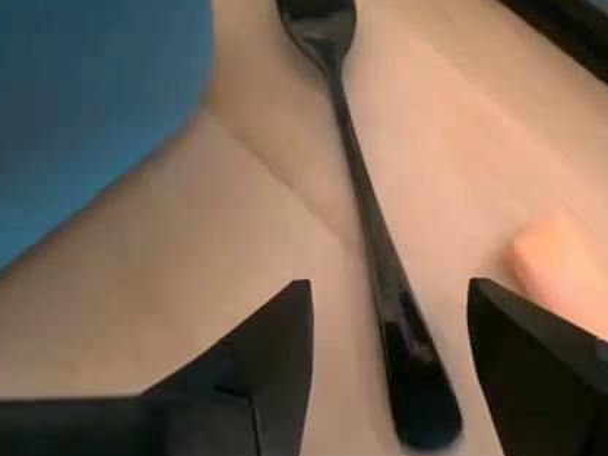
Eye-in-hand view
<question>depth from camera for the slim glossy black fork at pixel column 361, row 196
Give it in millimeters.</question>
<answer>The slim glossy black fork at pixel column 361, row 196 sits about 137 mm away.</answer>
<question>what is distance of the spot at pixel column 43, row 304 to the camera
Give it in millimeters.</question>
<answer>Maybe 132 mm.</answer>
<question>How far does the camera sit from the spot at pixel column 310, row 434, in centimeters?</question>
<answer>About 12.0 cm from the camera.</answer>
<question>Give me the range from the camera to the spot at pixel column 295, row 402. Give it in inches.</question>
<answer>Looks like 3.4 in.</answer>
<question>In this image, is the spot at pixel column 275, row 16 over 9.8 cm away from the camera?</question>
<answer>Yep</answer>
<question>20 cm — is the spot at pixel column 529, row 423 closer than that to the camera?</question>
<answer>Yep</answer>
